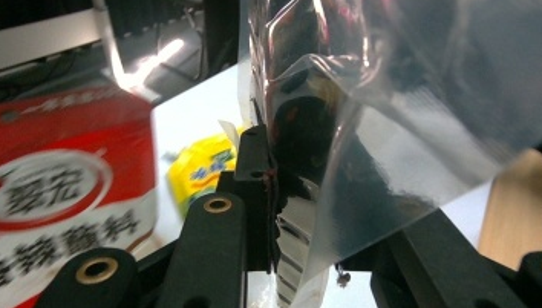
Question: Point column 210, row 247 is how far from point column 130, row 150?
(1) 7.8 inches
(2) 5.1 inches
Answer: (1) 7.8 inches

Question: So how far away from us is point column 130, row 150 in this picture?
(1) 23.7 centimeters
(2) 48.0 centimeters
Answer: (1) 23.7 centimeters

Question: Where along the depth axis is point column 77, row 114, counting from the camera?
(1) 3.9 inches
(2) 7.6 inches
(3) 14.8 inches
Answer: (2) 7.6 inches

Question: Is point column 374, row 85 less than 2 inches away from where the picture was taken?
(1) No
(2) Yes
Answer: (1) No

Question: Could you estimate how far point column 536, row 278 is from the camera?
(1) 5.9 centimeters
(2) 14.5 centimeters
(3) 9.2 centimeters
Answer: (1) 5.9 centimeters

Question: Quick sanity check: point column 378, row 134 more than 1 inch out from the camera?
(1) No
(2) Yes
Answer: (2) Yes

